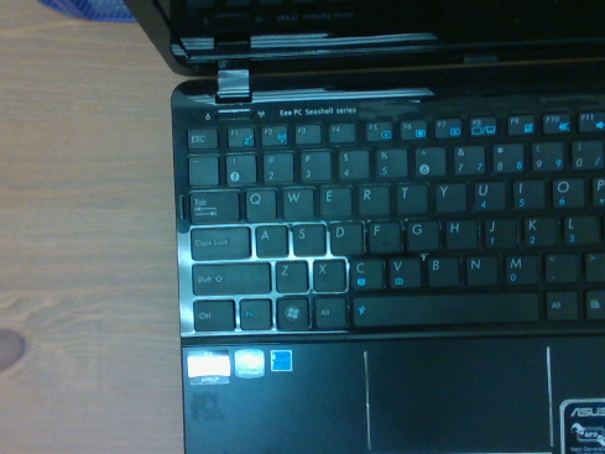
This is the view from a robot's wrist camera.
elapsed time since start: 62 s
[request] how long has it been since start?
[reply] It has been 62 s since start.
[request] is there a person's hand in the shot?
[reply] No, no hand visible.
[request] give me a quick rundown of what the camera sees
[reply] An open black laptop sits on a light brown wooden surface, seen from above with its right side cut off by the frame. A few stickers are on the palm rest, and light is reflecting around some of the lower-left keys. Something blue is partly visible at the top left corner.
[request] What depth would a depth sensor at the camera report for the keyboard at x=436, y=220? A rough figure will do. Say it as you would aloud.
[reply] Thirty-five centimetres
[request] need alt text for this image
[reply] Overhead view of an open black laptop on a wooden surface.
